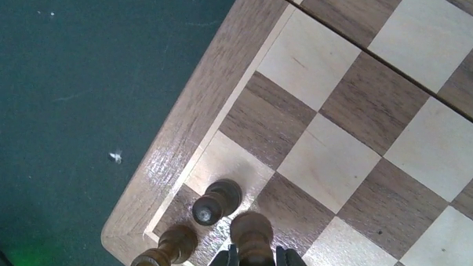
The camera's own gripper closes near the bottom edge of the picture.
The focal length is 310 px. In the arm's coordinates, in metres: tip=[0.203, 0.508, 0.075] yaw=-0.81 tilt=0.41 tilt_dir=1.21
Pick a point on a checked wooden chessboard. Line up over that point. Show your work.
Checked wooden chessboard: pixel (376, 125)
Spot straight below the gripper: (256, 264)
Error right in the image ≈ 0.041 m
Error up in the image ≈ 0.043 m
Image right, in the arm's axes = (cos(yaw), sin(yaw)) = (cos(-0.81), sin(-0.81)) = (0.689, -0.724)
Image up, in the arm's axes = (-sin(yaw), cos(yaw)) = (0.724, 0.689)
Move = error right × image right + error up × image up = 0.041 × (0.689, -0.724) + 0.043 × (0.724, 0.689) = (0.059, 0.000) m
New position = tip + move = (0.203, 0.508) + (0.059, 0.000) = (0.262, 0.508) m
Distance to move = √(0.059² + 0.000²) = 0.059 m
Lined up to begin with (within 0.02 m)? 0.059 ≥ 0.02, so no
